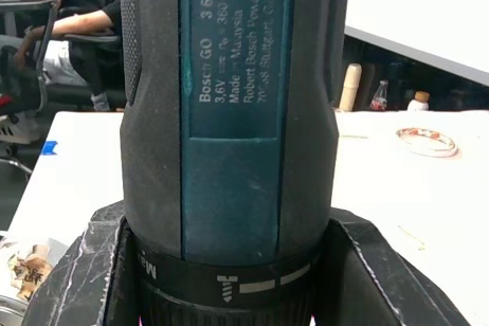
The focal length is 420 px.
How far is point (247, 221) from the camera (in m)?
0.064
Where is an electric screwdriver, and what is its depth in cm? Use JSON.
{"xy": [232, 43], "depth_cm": 5.8}
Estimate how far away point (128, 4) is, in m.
0.063
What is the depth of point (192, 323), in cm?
7.3
